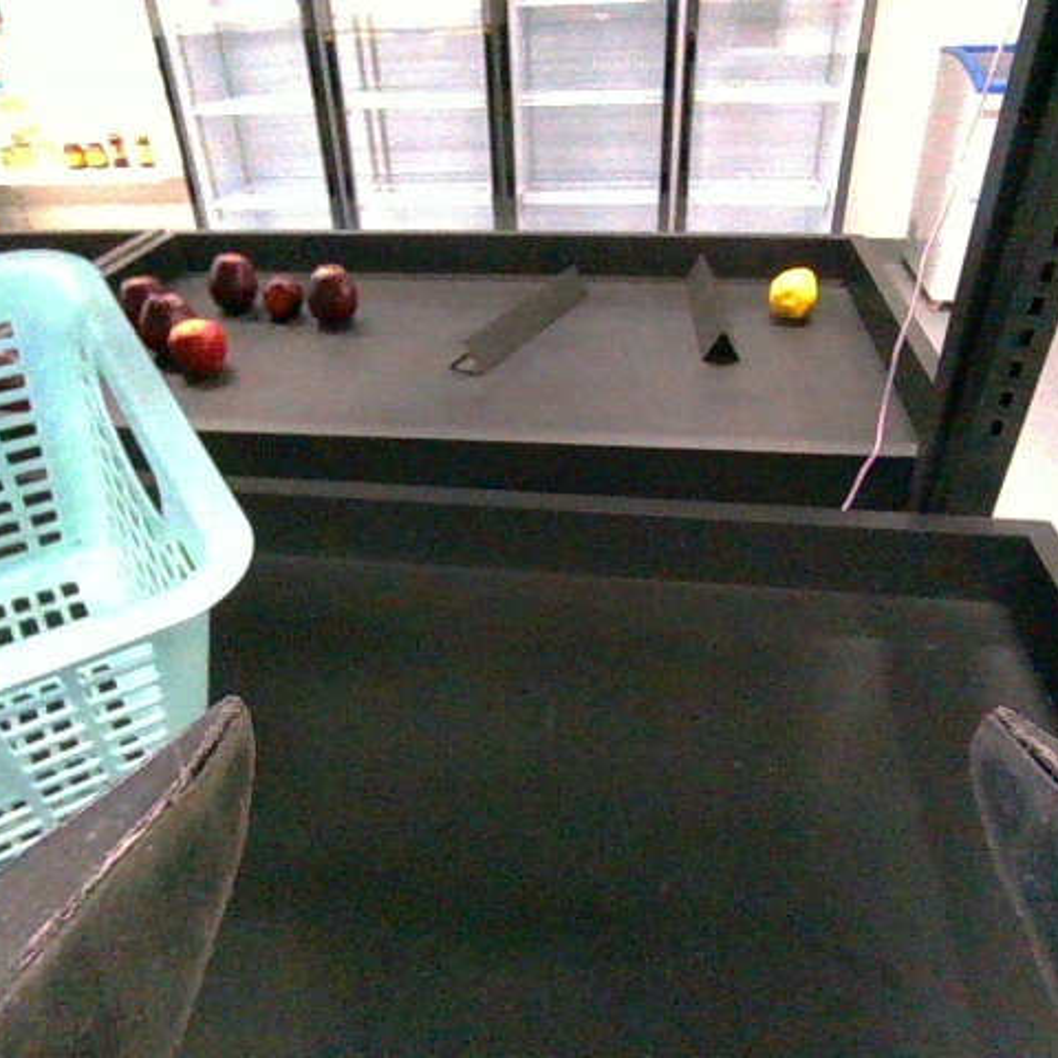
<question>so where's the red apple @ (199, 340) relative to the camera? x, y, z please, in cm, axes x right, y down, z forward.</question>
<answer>(-44.7, -26.1, 114.6)</answer>
